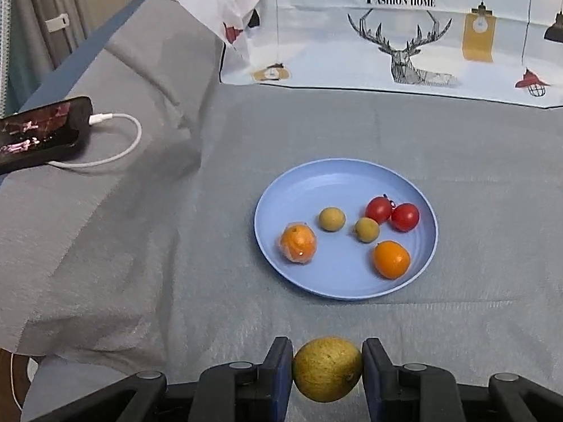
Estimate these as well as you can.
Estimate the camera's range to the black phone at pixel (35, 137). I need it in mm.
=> 295 mm
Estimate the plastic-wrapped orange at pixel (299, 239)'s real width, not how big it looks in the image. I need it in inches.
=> 1.5 in
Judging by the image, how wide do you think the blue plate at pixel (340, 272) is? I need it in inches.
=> 7.7 in
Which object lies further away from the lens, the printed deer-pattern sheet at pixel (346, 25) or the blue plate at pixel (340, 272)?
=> the printed deer-pattern sheet
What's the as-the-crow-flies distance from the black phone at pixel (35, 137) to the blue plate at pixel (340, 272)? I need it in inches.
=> 12.7 in
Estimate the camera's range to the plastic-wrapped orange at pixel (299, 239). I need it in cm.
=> 40.8 cm
